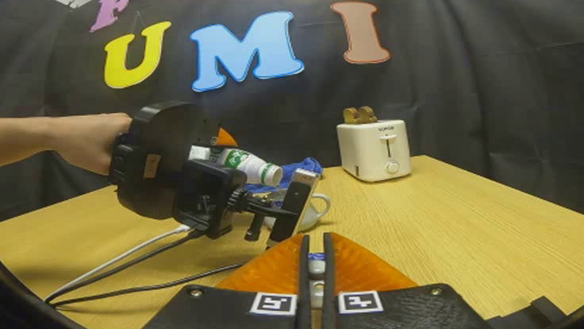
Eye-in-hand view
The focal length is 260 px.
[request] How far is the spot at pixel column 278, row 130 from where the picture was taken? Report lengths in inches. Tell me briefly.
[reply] Somewhere near 30.0 inches.
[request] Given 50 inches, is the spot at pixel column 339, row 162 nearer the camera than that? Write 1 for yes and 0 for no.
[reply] 1
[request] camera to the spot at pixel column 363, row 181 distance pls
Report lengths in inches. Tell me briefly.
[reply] I'd say 22.6 inches.
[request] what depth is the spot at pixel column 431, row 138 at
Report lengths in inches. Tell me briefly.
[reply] It's roughly 29.1 inches from the lens.
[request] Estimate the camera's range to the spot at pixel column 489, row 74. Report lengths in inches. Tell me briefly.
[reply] I'd say 21.4 inches.
